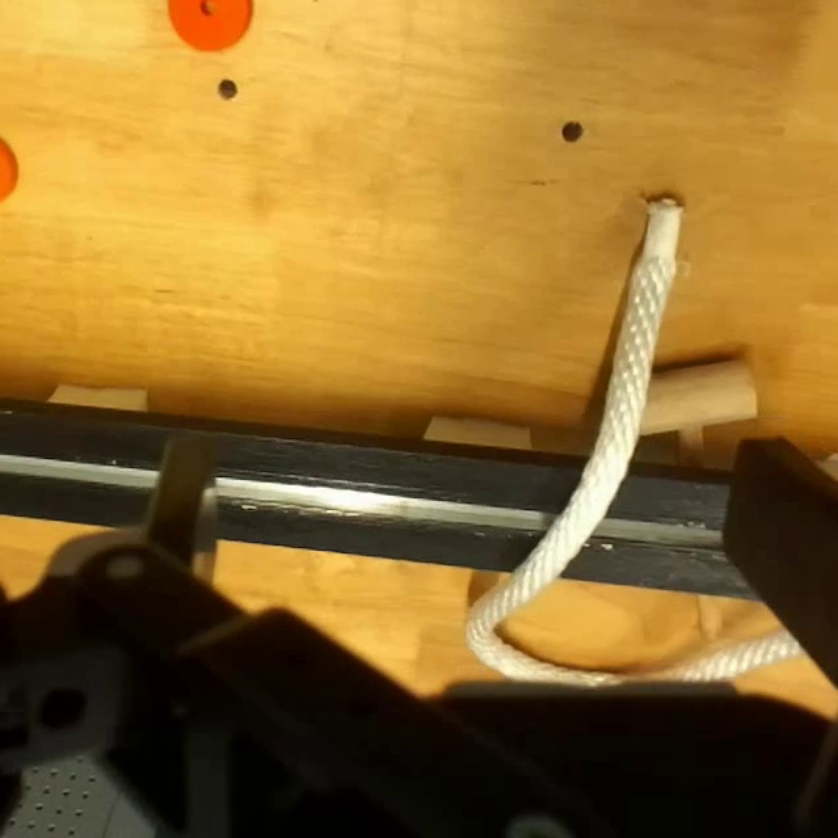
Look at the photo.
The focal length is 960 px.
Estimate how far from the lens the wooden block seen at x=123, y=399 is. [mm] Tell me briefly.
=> That's 534 millimeters.
